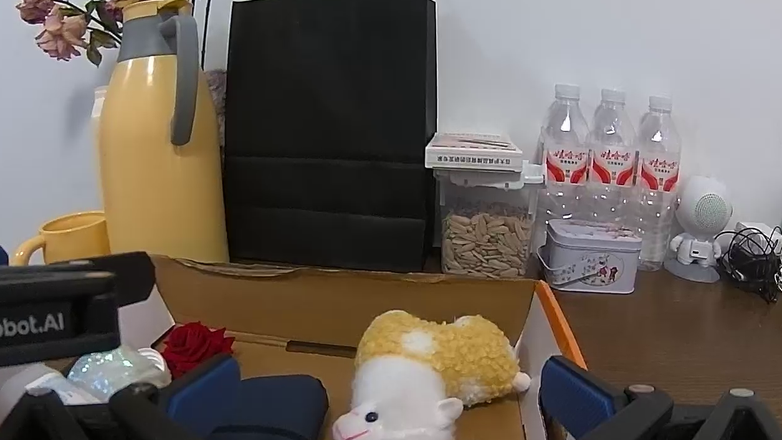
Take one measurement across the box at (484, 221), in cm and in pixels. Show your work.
Actual span ≈ 9.9 cm
Edges: (441, 224), (533, 218)
Apparent span = √((533 − 441)² + (224 − 218)²) = 92 px
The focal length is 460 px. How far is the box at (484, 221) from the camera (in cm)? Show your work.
Depth = focal length × actual span ÷ apparent span = 460 × 9.9 ÷ 92 = 49.5 cm
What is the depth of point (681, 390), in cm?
29.5
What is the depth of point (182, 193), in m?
0.43
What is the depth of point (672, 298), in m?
0.46
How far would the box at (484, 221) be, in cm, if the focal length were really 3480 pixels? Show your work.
Depth = focal length × actual span ÷ apparent span = 3480 × 9.9 ÷ 92 = 374.5 cm
